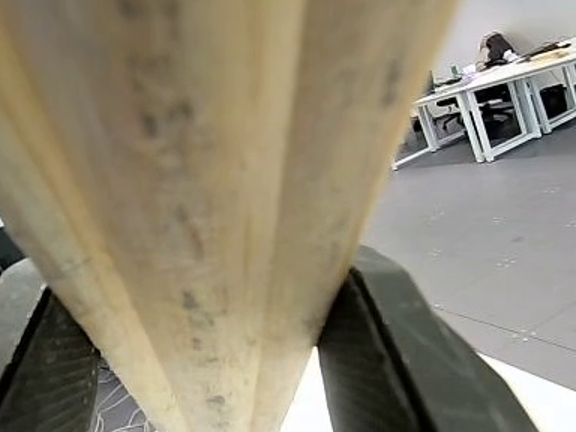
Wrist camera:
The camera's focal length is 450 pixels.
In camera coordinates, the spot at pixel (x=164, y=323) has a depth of 6.7cm.
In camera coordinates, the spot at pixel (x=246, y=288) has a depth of 6.4cm.
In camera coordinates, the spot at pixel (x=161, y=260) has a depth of 5.7cm.
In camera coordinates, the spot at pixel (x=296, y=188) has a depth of 5.6cm.
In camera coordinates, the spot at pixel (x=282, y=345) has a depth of 8.1cm.
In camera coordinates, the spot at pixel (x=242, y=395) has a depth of 9.3cm.
